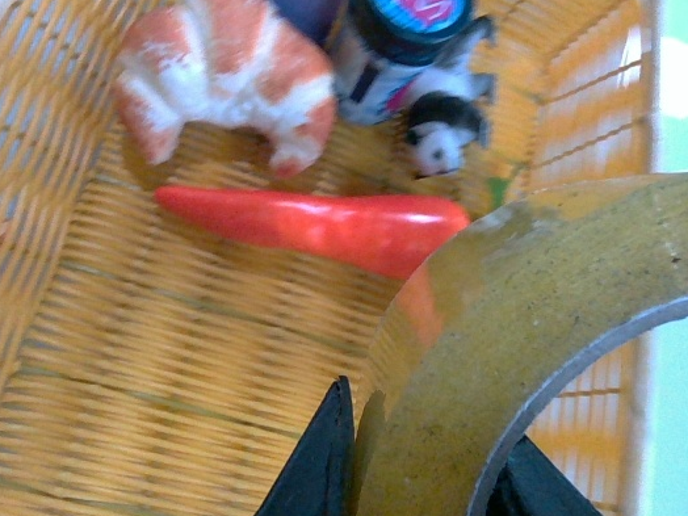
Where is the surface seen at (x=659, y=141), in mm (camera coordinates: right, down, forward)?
(148, -55, 245)

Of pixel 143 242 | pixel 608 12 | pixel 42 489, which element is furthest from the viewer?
pixel 608 12

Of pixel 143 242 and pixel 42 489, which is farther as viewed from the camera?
pixel 143 242

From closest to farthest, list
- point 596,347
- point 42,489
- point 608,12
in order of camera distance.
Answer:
point 596,347 → point 42,489 → point 608,12

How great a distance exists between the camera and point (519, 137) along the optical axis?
299 mm

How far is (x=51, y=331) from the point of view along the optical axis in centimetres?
21.6

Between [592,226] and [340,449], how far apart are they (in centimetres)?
4.7

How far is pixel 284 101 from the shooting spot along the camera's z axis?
23.5 centimetres

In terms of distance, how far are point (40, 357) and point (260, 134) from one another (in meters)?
0.140

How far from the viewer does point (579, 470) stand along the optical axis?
21.4 cm

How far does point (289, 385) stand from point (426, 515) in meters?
0.171

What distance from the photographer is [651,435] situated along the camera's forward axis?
202 mm

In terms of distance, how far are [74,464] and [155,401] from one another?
0.038 m

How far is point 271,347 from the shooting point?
23.7cm

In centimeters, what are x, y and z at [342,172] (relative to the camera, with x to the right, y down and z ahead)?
(-0.1, -4.3, 26.7)

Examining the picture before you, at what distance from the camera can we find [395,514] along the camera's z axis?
6.9 cm

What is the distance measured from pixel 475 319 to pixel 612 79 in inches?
10.38

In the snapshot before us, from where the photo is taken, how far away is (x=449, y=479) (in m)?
0.068

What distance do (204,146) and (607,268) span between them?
219mm

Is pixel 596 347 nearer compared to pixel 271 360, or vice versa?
pixel 596 347

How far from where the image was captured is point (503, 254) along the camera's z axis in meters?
0.073

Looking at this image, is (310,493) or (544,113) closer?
(310,493)

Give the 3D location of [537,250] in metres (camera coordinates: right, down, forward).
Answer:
(0.025, -0.001, 0.067)
